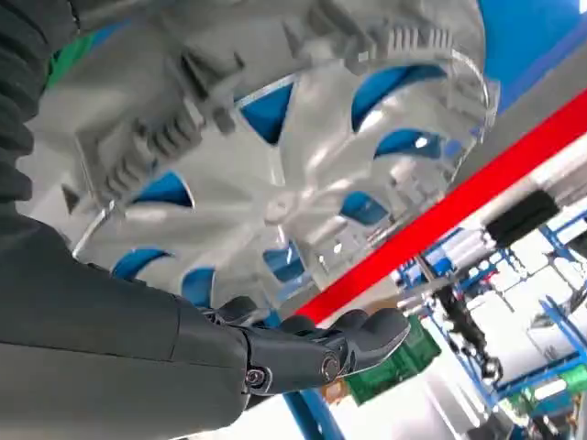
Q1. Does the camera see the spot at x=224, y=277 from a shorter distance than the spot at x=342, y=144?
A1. No.

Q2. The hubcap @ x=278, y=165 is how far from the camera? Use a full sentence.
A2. By my estimate, the hubcap @ x=278, y=165 is 298 mm from the camera.

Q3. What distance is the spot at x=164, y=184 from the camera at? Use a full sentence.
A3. The distance between the lens and the spot at x=164, y=184 is 253 mm.

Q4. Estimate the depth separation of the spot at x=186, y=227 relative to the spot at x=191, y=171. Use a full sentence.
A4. With the spot at x=191, y=171 set to zero depth, the spot at x=186, y=227 sits at 51 mm.

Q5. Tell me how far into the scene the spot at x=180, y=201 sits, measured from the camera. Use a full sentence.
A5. The distance between the camera and the spot at x=180, y=201 comes out to 277 mm.

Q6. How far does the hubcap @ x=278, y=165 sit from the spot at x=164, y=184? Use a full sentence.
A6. From the spot at x=164, y=184 to the hubcap @ x=278, y=165 it is 85 mm.

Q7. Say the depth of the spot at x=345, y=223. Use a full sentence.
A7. Relative to the camera, the spot at x=345, y=223 sits at a depth of 440 mm.

